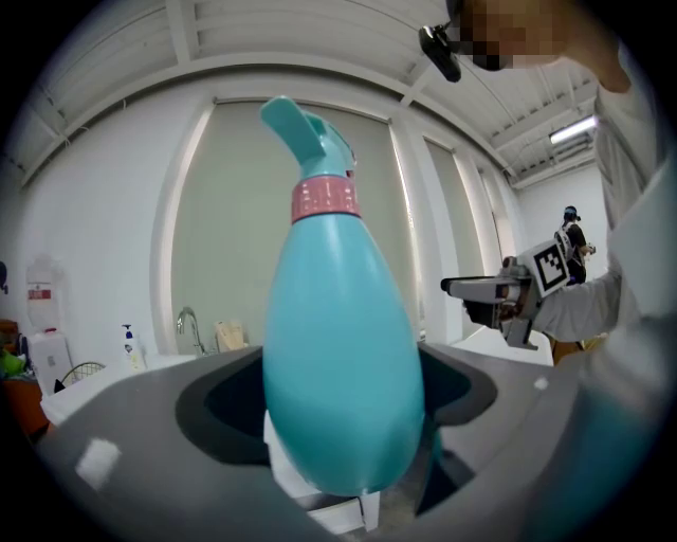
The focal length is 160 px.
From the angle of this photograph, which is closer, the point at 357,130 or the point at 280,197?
the point at 280,197

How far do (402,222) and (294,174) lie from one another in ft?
2.571

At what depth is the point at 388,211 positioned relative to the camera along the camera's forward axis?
103.9 centimetres

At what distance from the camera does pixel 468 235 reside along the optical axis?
135.9cm

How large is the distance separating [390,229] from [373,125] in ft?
3.515

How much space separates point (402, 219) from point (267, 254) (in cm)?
91.3

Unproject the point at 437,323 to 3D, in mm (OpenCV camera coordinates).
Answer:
(652, 366, 948)

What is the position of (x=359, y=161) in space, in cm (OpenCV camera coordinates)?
(13.6, -78.6, 103.0)

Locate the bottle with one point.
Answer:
(339,371)

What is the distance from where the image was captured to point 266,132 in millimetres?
835

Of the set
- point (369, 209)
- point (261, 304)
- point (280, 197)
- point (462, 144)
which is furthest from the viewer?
point (462, 144)

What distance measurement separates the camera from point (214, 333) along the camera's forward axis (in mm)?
620

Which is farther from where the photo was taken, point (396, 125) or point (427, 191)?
point (396, 125)

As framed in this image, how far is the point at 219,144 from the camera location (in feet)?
2.383

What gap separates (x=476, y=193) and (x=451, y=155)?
2.029 ft

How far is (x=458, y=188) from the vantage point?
1438 mm

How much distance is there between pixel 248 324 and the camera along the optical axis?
0.685 metres

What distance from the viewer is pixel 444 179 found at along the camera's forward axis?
1.360m
